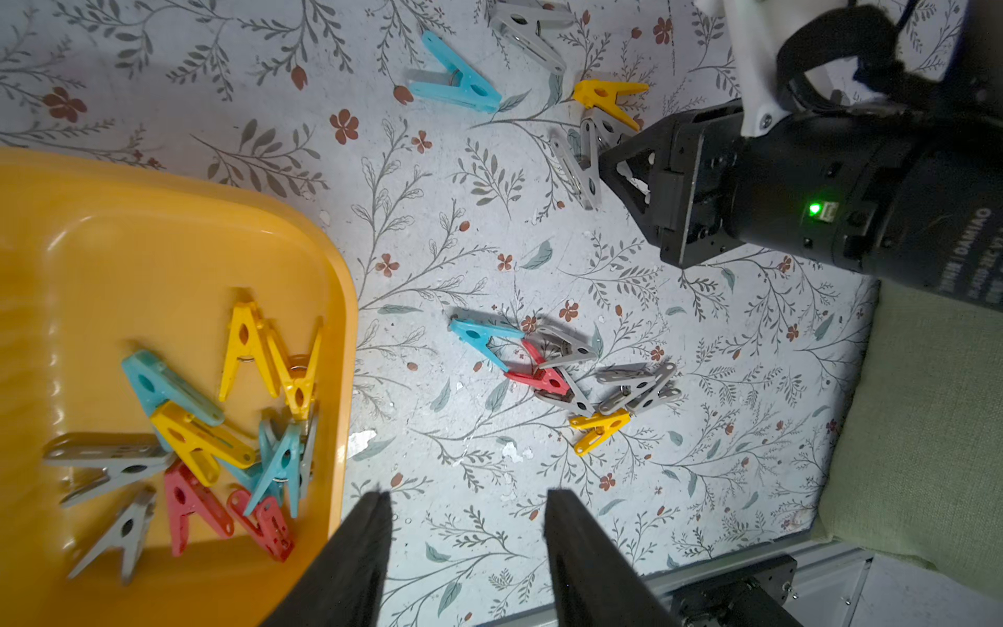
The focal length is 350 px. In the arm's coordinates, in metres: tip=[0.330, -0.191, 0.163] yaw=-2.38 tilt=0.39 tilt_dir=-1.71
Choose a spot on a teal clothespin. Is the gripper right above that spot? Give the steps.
Teal clothespin: pixel (475, 334)
Spot straight below the gripper: (405, 335)
Error right in the picture ≈ 0.049 m
Error up in the picture ≈ -0.002 m
Picture right, in the arm's axes = (cos(yaw), sin(yaw)) = (cos(-2.38), sin(-2.38)) = (-0.724, -0.690)
Picture up, in the arm's axes = (-sin(yaw), cos(yaw)) = (0.690, -0.724)
Move = error right × picture right + error up × picture up = 0.049 × (-0.724, -0.690) + (-0.002) × (0.690, -0.724) = (-0.037, -0.032) m
Target = tip + move = (0.330, -0.191) + (-0.037, -0.032) = (0.293, -0.223) m
Distance to move = √((-0.037)² + (-0.032)²) = 0.049 m
Lined up (within 0.02 m)? 0.049 ≥ 0.02, so no
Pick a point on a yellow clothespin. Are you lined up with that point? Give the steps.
Yellow clothespin: pixel (593, 92)
Spot straight below the gripper: (405, 335)
Error right in the picture ≈ 0.135 m
Error up in the picture ≈ 0.153 m
Picture right, in the arm's axes = (cos(yaw), sin(yaw)) = (cos(-2.38), sin(-2.38)) = (-0.724, -0.690)
Picture up, in the arm's axes = (-sin(yaw), cos(yaw)) = (0.690, -0.724)
Move = error right × picture right + error up × picture up = 0.135 × (-0.724, -0.690) + 0.153 × (0.690, -0.724) = (0.008, -0.204) m
Target = tip + move = (0.330, -0.191) + (0.008, -0.204) = (0.338, -0.395) m
Distance to move = √(0.008² + (-0.204)²) = 0.204 m
Lined up (within 0.02 m)? 0.204 ≥ 0.02, so no
